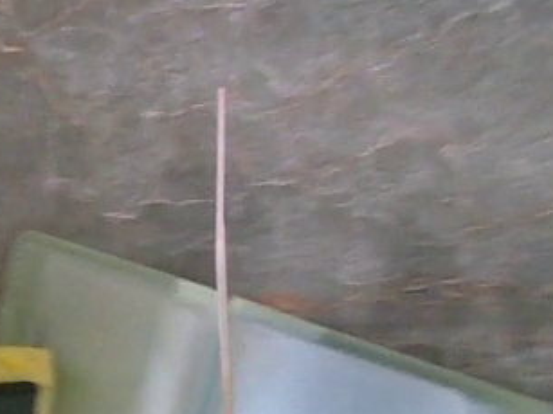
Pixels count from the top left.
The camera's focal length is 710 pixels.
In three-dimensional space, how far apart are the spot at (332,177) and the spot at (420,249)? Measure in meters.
0.029 m
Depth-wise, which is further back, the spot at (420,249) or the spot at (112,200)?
the spot at (112,200)
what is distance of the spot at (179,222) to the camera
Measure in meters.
0.198 m
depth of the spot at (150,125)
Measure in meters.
0.205 m
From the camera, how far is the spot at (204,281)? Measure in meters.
0.193 m
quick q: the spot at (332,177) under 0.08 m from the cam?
no
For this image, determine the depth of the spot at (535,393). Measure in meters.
0.161 m
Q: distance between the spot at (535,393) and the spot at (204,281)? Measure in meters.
0.088 m
